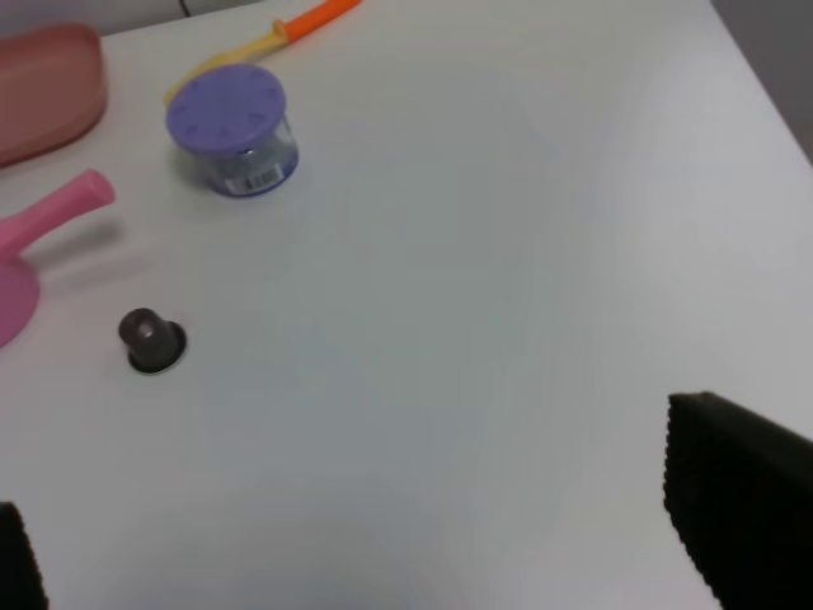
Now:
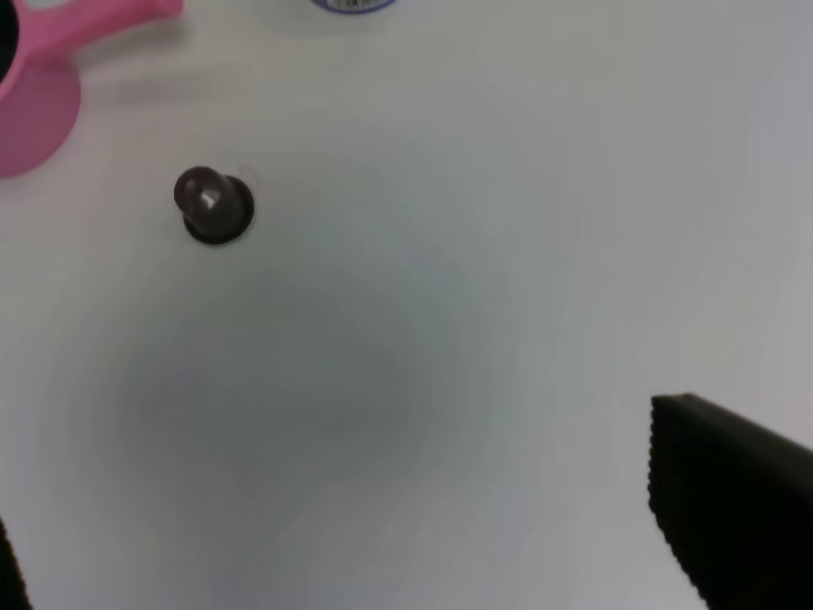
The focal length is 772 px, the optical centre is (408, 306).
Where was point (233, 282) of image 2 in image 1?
[172, 399]
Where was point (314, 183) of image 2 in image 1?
[234, 315]
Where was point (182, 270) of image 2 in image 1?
[127, 398]
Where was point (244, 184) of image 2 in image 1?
[177, 324]
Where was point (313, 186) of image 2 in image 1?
[233, 317]
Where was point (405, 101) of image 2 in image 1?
[301, 247]
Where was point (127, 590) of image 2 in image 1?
out of view
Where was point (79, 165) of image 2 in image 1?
[34, 337]
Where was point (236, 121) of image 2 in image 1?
[167, 283]
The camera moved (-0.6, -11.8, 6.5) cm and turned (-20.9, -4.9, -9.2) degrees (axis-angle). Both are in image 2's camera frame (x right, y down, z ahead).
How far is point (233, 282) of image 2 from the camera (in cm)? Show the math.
In image 1: (172, 399)
Lens distortion: small
Without the rotation = (172, 399) rotated by (20.9, 4.9, 9.2) degrees = (248, 81)
Shift in y = 81 - 282 = -201 px
Pixels from centre = 81 - 306 = -225 px
Depth = (focal length × move down - pixels from centre × move ahead) / shift = (772 × (-11.8) - (-225) × 6.5) / (-201) = (-9109.6 - (-1462.5)) / (-201) = -7647.1 / (-201) = 38.0 cm
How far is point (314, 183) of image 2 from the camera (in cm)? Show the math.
In image 1: (234, 315)
Lens distortion: small
Without the rotation = (234, 315) rotated by (20.9, 4.9, 9.2) degrees = (317, 0)
Shift in y = 0 - 183 = -183 px
Pixels from centre = 0 - 306 = -306 px
Depth = (focal length × move down - pixels from centre × move ahead) / shift = (772 × (-11.8) - (-306) × 6.5) / (-183) = (-9109.6 - (-1989)) / (-183) = -7120.6 / (-183) = 38.9 cm
